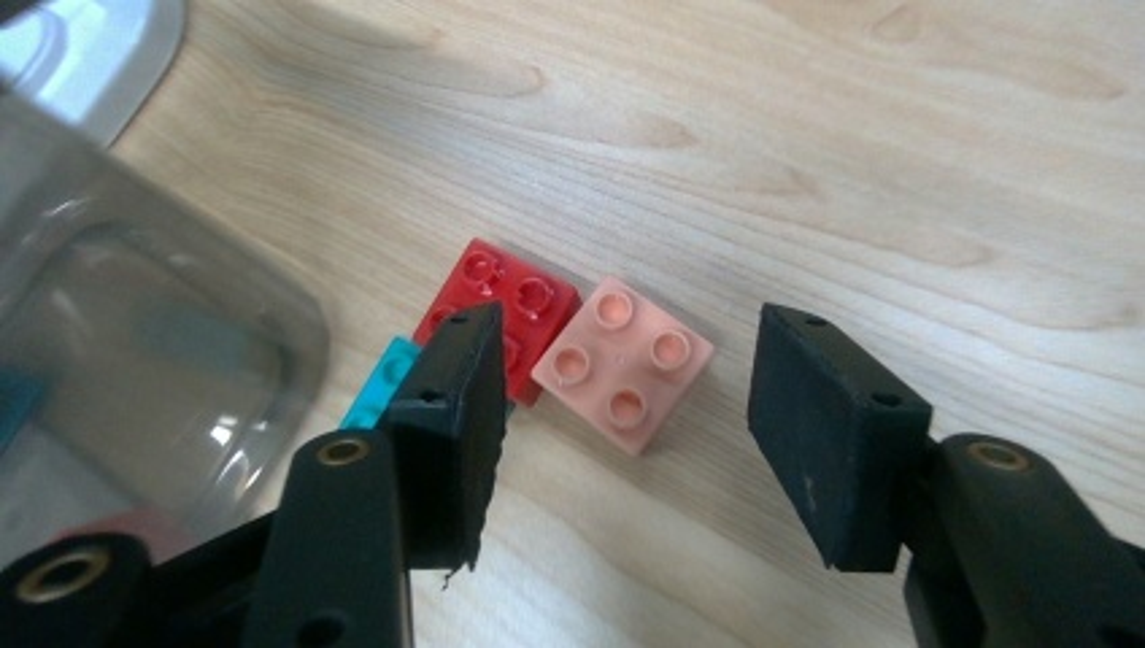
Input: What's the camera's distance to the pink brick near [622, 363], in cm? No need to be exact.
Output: Maybe 14 cm.
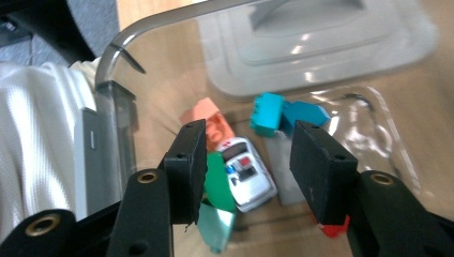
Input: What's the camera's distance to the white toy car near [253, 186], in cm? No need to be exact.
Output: Maybe 18 cm.
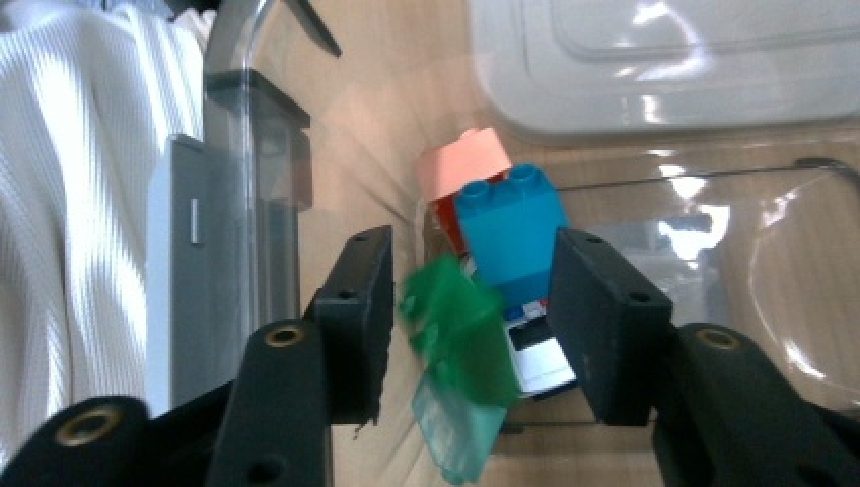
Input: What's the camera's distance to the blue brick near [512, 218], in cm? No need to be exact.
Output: Maybe 14 cm.
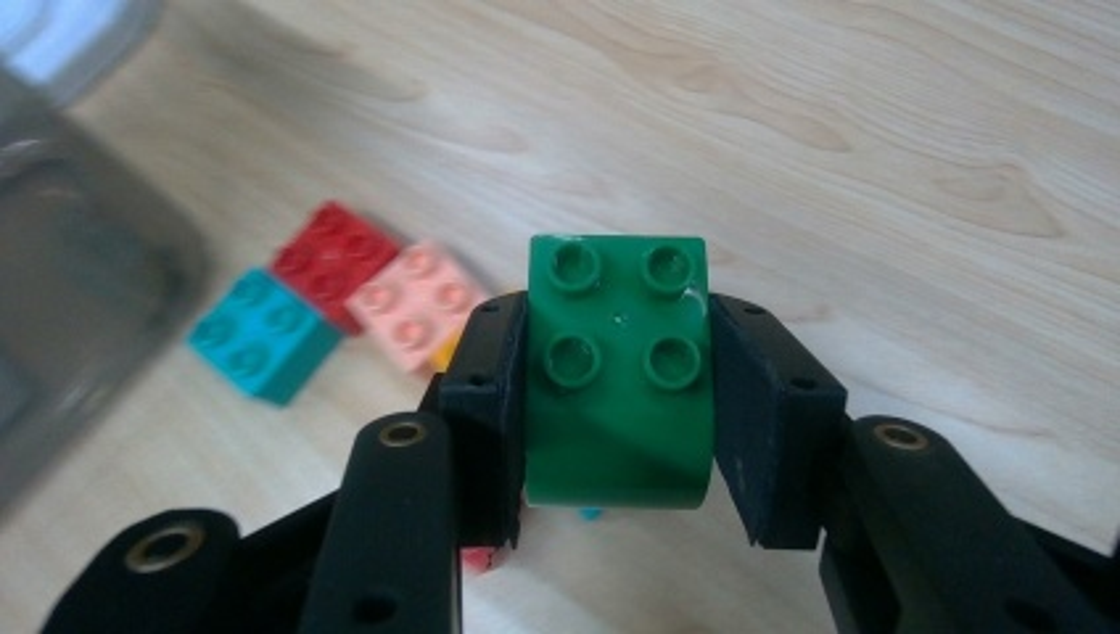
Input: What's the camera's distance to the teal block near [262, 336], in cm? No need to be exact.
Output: Maybe 17 cm.
